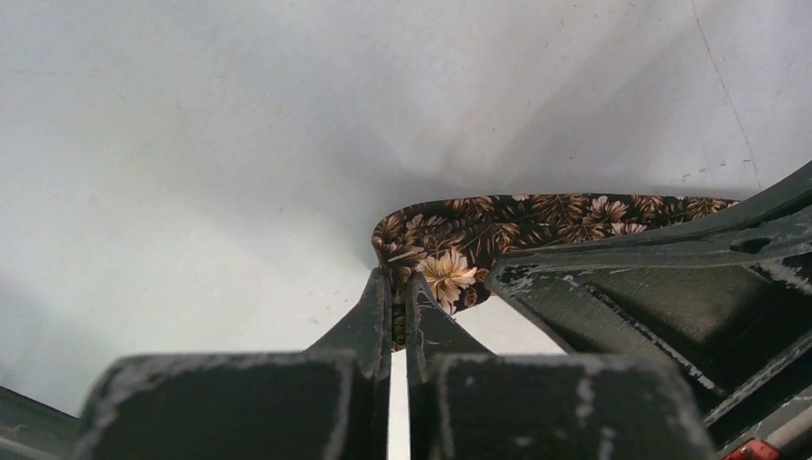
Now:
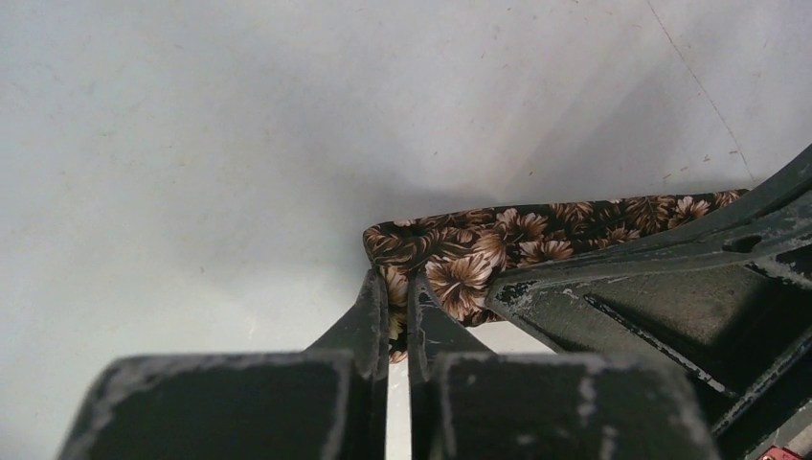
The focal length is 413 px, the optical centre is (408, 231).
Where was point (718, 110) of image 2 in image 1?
[739, 120]
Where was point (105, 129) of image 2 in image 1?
[218, 72]
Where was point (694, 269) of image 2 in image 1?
moved
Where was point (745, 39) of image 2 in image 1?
[773, 57]
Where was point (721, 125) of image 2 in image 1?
[740, 134]
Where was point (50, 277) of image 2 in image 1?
[153, 200]
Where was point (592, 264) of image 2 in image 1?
moved
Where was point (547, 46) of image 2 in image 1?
[601, 43]
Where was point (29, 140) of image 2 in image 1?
[155, 74]
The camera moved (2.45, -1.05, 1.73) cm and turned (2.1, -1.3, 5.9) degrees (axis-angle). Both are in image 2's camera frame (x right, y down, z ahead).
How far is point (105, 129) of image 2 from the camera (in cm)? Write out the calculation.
Same point in image 1: (218, 72)
Lens distortion: small
With the camera's turn undone = (218, 72) rotated by (-2.1, 1.3, -5.9) degrees = (217, 110)
Disparity in x = 217 - 105 = 112 px
Pixels from centre = 217 - 408 = -191 px
Depth = (focal length * move right - pixels from centre * move ahead) / disparity = (413 * 2.45 - (-191) * 1.73) / 112 = (1011.85 - (-330.43)) / 112 = 1342.28 / 112 = 12.0 cm
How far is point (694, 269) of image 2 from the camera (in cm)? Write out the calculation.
Same point in image 1: it moved, so can't triangulate
Depth ~ 12.2 cm
